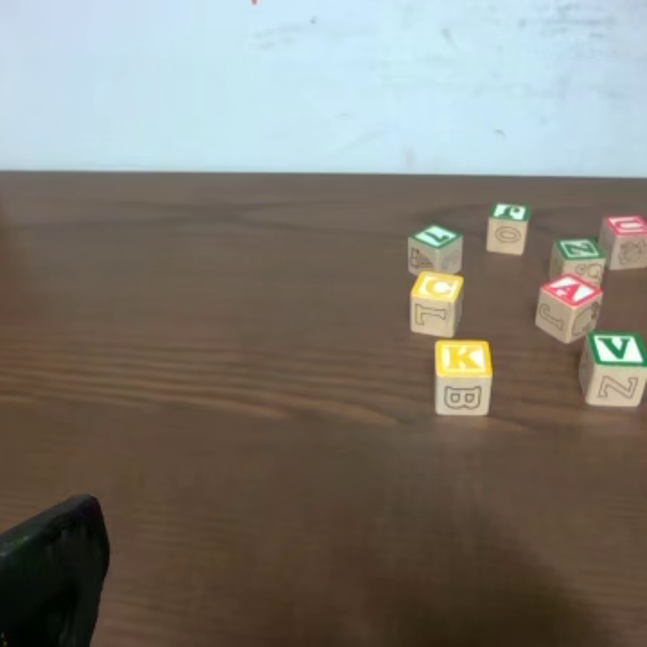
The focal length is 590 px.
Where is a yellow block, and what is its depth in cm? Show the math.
Position in the image: (462, 360)
Endpoints: (435, 358), (489, 358)
Apparent size = 489 - 435 = 54 px
Physical size: about 2.9 cm
Distance from the camera = focal length * physical size / apparent size = 590 * 2.9 / 54 = 31.7 cm
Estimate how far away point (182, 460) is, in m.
0.309
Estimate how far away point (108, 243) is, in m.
0.507
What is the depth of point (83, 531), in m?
0.091
